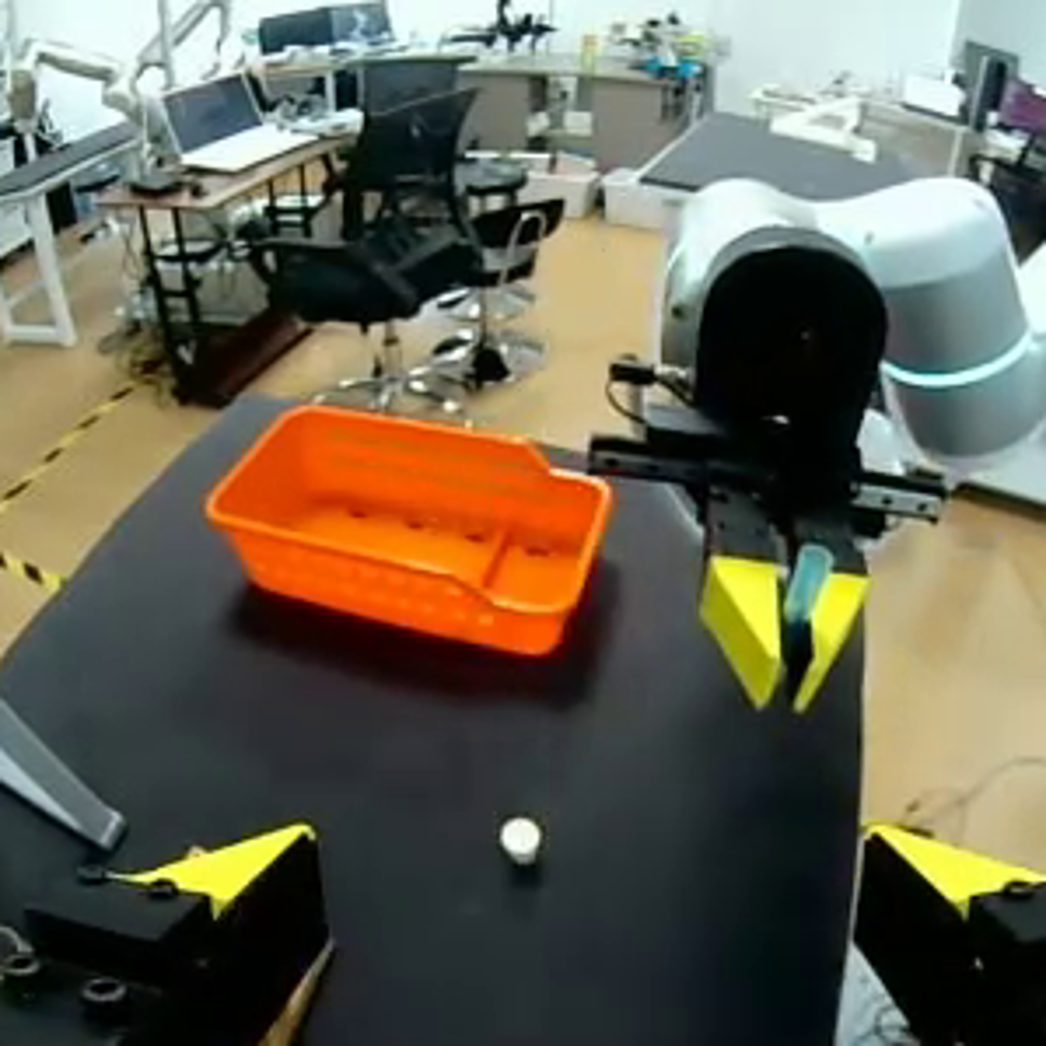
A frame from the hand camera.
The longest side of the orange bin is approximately 31 cm.
